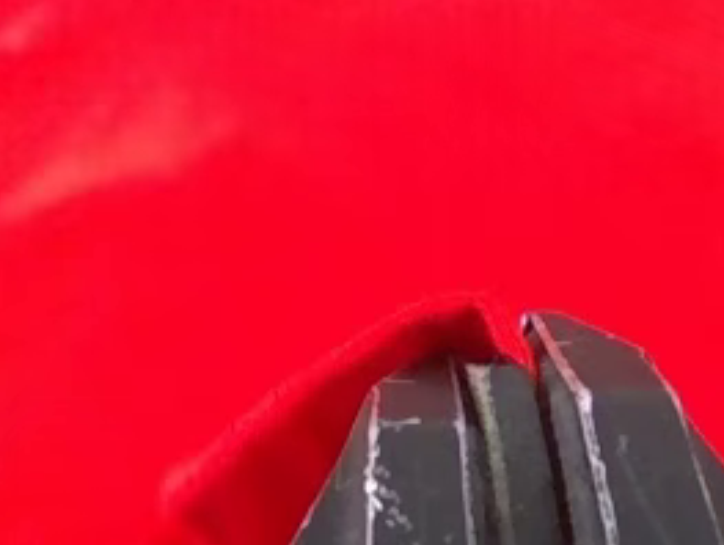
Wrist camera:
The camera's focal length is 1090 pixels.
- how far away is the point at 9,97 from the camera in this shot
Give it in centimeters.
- Approx. 19.6 cm.
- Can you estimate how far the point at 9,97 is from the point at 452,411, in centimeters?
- Approx. 14.8 cm.
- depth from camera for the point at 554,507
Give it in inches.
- Approx. 2.6 in.
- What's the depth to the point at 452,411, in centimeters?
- Approx. 7.2 cm.
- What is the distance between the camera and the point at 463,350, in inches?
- Approx. 3.5 in.
